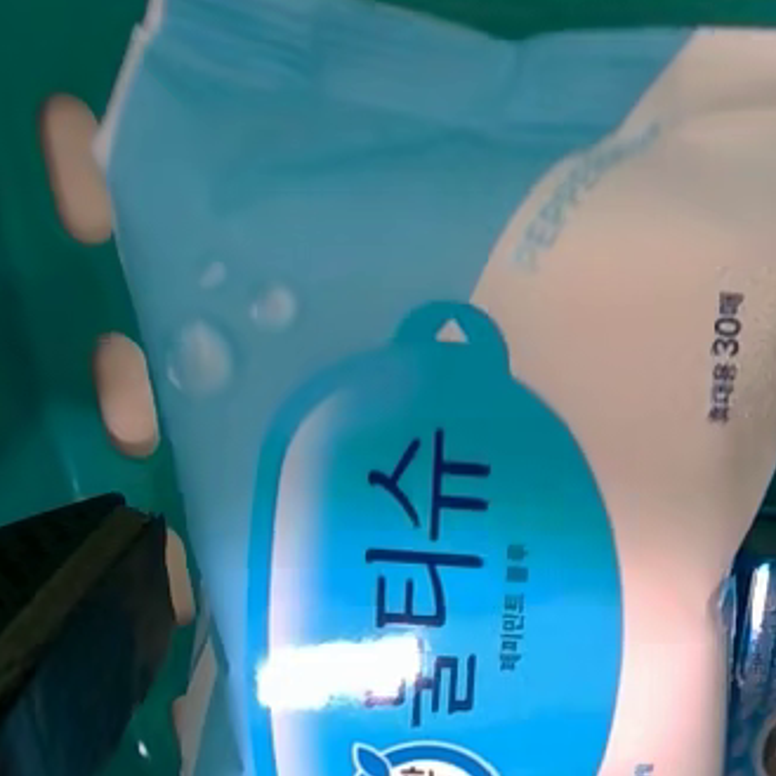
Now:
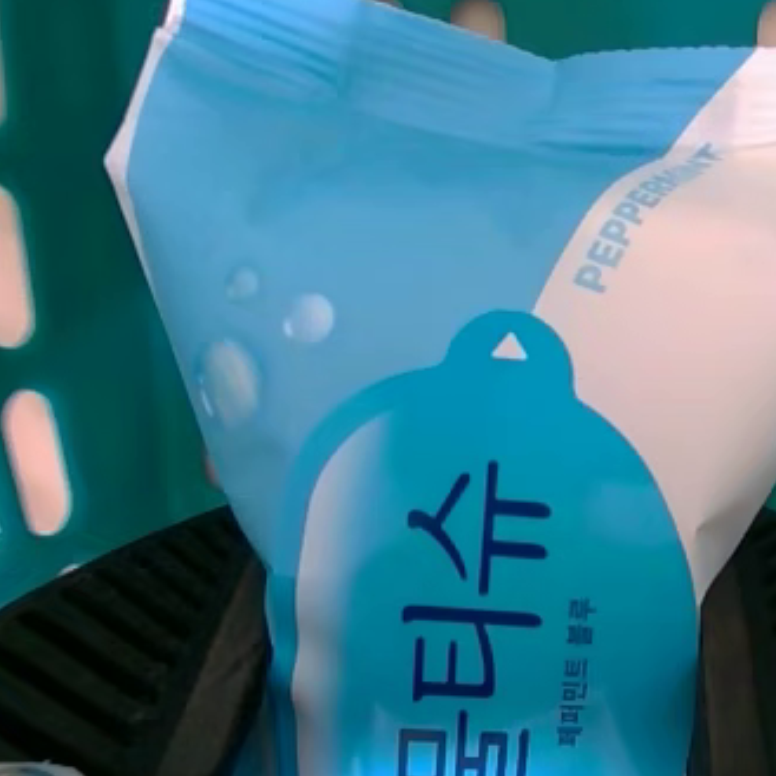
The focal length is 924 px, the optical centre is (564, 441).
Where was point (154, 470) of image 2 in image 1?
[41, 439]
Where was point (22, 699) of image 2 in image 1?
on the gripper
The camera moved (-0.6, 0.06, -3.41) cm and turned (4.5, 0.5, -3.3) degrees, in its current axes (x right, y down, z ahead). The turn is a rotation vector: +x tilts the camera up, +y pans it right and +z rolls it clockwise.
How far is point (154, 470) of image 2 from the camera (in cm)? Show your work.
Match in image 1: (41, 439)
Lens distortion: small
With the camera's turn undone = (41, 439) rotated by (-4.5, -0.5, 3.3) degrees = (28, 481)
Shift in x = 28 - 154 = -126 px
Pixels from centre = 28 - 564 = -536 px
Depth = (focal length * move right - pixels from centre * move ahead) / shift = (924 * (-0.6) - (-536) * (-3.41)) / (-126) = (-554.4 - 1827.76) / (-126) = -2382.16 / (-126) = 18.9 cm
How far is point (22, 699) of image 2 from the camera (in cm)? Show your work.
Match in image 1: it moves with the camera, so can't triangulate
Estimated depth: about 8.1 cm
